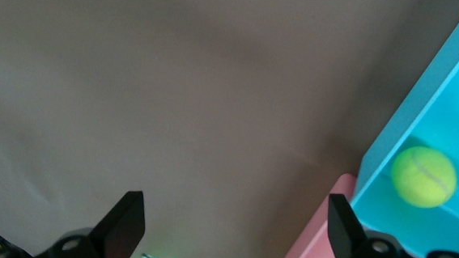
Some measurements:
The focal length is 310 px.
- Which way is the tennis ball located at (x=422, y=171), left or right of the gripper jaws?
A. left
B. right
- B. right
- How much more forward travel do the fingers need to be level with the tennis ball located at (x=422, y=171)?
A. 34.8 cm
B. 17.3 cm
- B. 17.3 cm
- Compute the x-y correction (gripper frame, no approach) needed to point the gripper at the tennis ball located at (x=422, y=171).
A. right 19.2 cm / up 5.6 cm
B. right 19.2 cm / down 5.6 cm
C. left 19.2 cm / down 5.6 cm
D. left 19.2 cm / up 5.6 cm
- B. right 19.2 cm / down 5.6 cm
